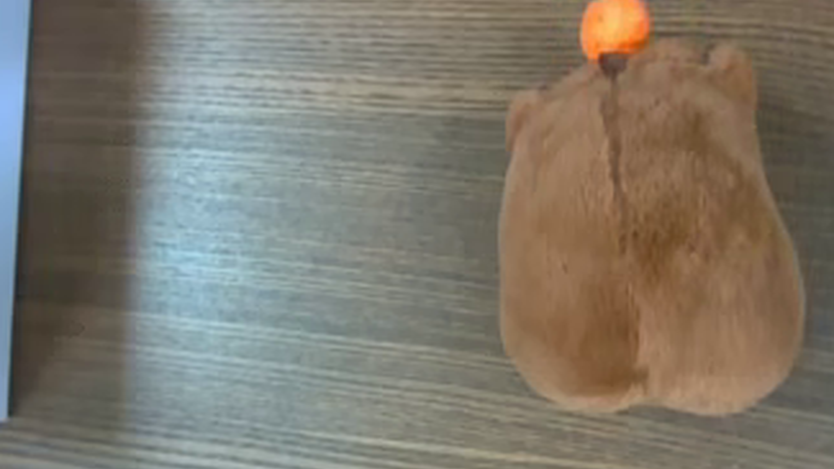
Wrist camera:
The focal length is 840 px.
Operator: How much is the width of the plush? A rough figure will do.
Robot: 7 cm
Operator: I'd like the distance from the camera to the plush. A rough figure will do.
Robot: 20 cm
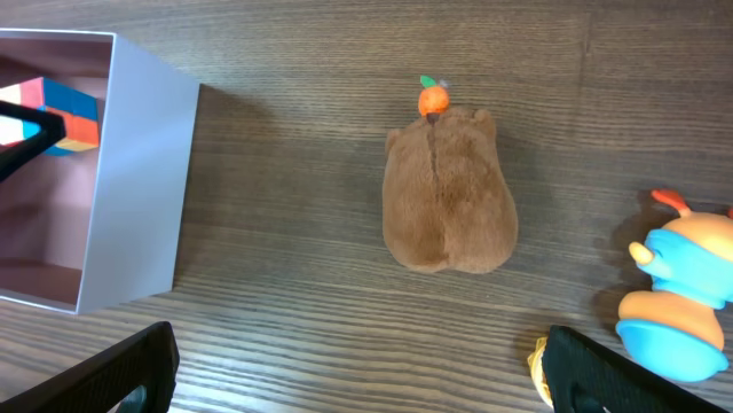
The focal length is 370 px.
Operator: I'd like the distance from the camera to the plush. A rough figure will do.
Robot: 20 cm
